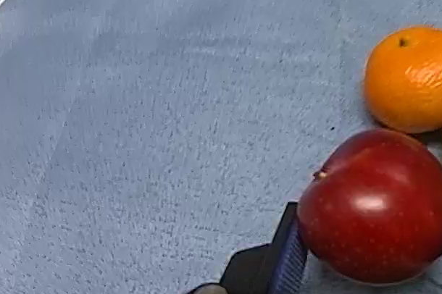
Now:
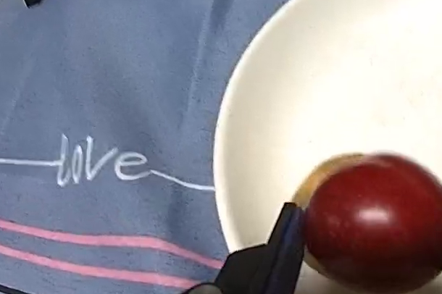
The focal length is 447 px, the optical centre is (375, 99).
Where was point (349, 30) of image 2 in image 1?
out of view
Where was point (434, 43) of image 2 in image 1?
out of view
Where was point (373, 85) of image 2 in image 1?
out of view
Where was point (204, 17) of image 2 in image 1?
out of view
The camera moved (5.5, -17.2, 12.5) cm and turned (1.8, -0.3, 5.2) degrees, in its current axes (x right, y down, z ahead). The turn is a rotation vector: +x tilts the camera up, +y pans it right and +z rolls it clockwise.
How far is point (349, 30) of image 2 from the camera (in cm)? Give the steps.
In image 1: out of view, so can't triangulate
Estimated depth ≈ 22.5 cm
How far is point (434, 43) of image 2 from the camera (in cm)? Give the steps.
In image 1: out of view, so can't triangulate
Estimated depth ≈ 23.5 cm
